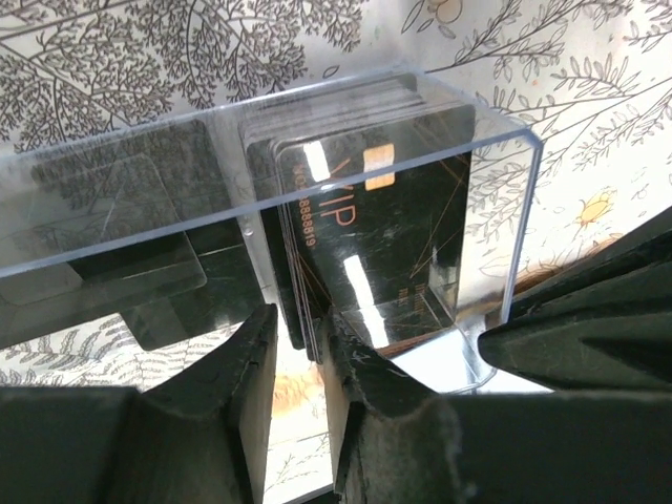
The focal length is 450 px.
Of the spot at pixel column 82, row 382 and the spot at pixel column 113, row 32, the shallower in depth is the spot at pixel column 113, row 32.
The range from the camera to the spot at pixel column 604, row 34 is 7 in.
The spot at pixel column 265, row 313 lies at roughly 5 in from the camera.
